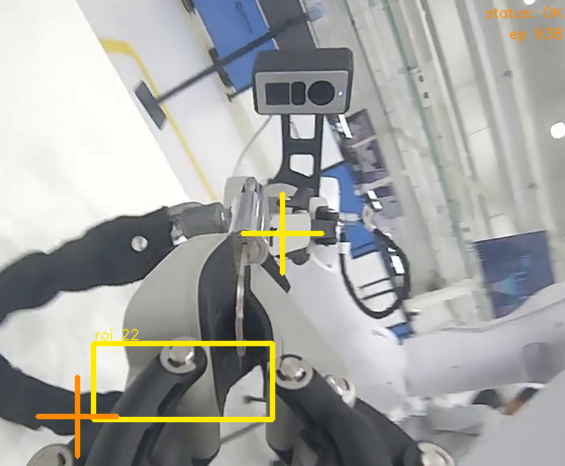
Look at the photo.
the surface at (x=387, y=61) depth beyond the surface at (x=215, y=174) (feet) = 5
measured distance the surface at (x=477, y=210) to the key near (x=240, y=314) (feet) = 19
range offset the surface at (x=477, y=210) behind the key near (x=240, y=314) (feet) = 17
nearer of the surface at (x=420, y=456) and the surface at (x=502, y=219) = surface at (x=420, y=456)
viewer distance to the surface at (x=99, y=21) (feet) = 8
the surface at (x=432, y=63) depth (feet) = 16
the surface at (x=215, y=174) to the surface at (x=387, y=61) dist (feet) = 9
